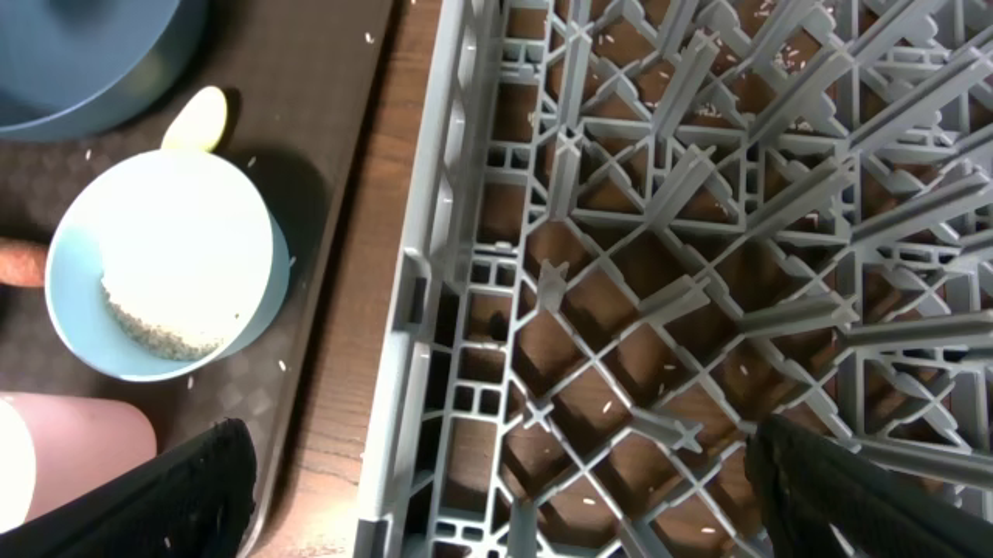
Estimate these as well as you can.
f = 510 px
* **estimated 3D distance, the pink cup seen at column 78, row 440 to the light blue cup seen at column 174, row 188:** 13 centimeters.
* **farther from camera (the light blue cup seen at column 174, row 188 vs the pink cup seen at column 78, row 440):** The light blue cup.
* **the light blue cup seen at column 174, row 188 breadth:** 12 centimeters.
